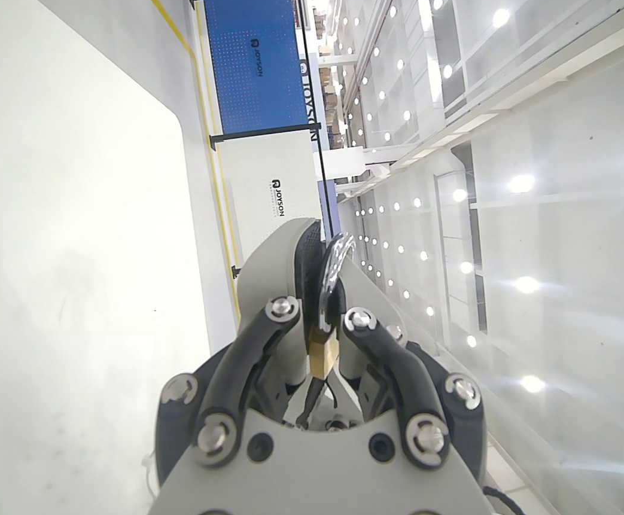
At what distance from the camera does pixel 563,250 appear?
Pixel 563,250 sits about 4.58 m away.
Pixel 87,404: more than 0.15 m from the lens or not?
Yep
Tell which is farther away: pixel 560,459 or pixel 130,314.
Pixel 560,459.
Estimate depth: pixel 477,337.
Somewhere near 6.96 m.
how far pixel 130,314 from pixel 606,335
Somewhere around 6.38 m.
